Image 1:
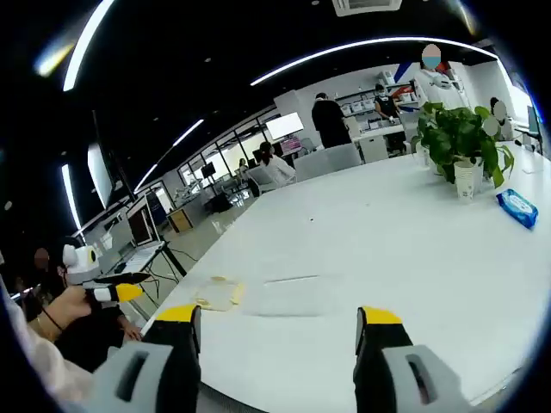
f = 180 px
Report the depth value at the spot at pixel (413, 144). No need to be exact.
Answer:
~46cm.
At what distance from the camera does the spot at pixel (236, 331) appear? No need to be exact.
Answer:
~33cm.
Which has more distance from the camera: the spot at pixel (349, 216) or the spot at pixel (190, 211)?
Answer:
The spot at pixel (190, 211).
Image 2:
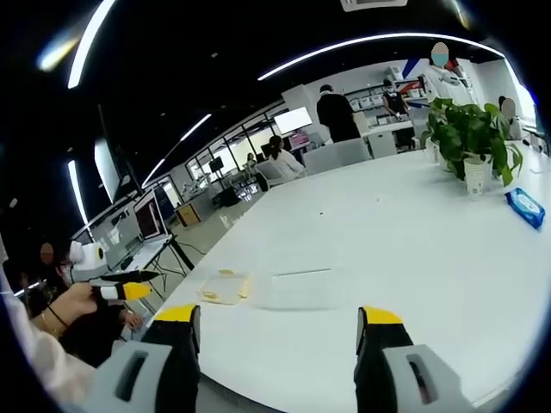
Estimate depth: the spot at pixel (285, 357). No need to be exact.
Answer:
~24cm.
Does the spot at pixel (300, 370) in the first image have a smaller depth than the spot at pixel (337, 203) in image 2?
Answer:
Yes.
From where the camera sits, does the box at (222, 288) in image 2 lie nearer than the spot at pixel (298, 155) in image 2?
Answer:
Yes.
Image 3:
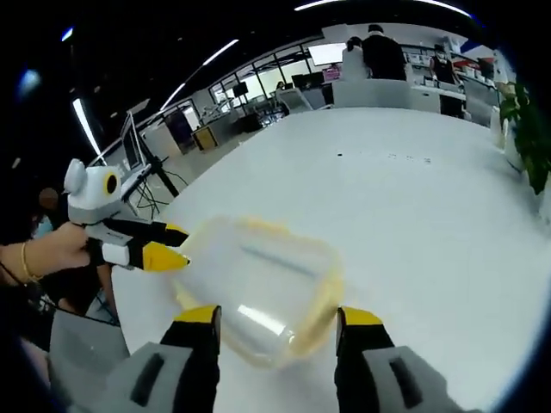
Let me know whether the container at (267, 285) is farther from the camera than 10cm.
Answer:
Yes.
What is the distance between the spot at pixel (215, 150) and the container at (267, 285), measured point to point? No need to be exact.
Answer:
~453cm.
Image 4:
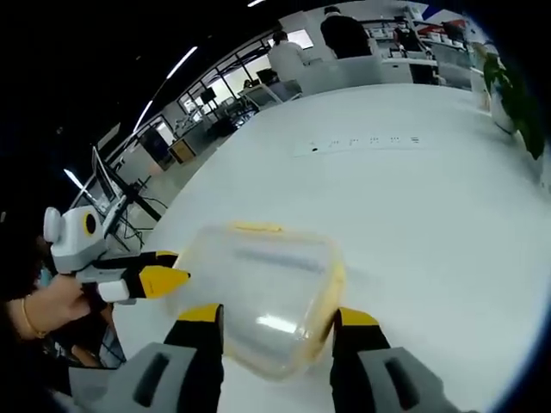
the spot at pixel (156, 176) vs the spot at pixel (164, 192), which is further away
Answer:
The spot at pixel (156, 176).
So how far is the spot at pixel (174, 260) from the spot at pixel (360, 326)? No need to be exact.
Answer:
~22cm.
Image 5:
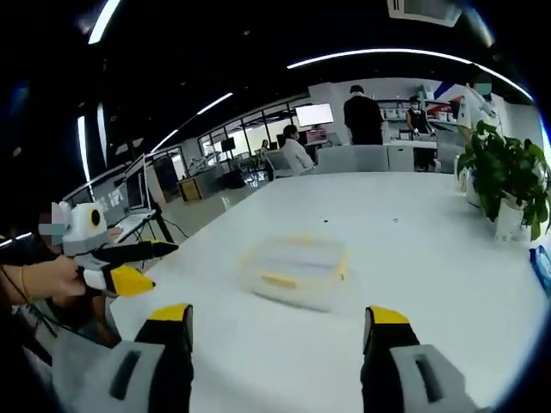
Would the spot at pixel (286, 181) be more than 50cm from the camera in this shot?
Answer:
Yes.
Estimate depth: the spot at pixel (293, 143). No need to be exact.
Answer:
~219cm.
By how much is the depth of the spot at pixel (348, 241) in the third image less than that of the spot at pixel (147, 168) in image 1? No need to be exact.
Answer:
439cm.
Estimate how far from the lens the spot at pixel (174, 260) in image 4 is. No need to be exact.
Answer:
~21cm.
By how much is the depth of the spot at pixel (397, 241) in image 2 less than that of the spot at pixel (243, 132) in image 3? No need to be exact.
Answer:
419cm.
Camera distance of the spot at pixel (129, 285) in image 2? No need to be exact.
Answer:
~21cm.
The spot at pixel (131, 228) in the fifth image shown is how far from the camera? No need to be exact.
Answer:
~54cm.
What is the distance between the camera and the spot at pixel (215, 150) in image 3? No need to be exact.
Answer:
~407cm.
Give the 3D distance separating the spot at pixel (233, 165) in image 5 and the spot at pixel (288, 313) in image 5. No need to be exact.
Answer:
~534cm.
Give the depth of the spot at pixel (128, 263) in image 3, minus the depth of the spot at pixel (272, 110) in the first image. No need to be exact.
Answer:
-466cm.
